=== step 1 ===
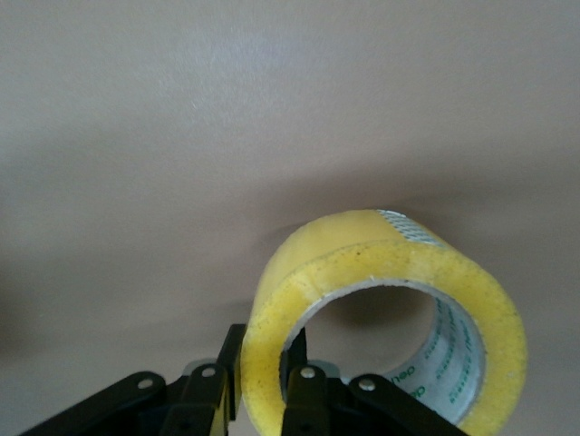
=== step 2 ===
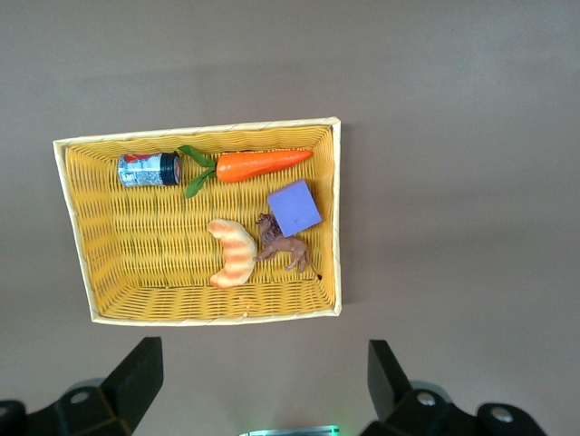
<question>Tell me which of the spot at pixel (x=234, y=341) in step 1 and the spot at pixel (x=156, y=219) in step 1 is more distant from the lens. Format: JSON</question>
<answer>{"answer": "spot at pixel (x=156, y=219) in step 1"}</answer>
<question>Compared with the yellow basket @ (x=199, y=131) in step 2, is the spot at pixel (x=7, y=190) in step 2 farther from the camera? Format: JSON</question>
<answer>{"answer": true}</answer>
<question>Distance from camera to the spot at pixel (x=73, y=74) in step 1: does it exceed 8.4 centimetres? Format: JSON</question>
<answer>{"answer": true}</answer>
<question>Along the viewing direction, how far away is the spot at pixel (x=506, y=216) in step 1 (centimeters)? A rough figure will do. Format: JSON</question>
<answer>{"answer_cm": 19}</answer>
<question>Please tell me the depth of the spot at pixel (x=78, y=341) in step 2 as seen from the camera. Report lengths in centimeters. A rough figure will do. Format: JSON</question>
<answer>{"answer_cm": 62}</answer>
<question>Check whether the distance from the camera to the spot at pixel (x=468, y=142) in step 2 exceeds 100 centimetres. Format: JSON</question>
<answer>{"answer": false}</answer>
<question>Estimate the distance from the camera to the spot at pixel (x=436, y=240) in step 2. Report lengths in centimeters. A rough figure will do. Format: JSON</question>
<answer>{"answer_cm": 57}</answer>
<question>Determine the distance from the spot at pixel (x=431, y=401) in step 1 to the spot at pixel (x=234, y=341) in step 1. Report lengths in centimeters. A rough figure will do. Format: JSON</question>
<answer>{"answer_cm": 9}</answer>
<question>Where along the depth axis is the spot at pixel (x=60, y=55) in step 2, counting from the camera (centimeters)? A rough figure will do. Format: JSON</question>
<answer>{"answer_cm": 51}</answer>
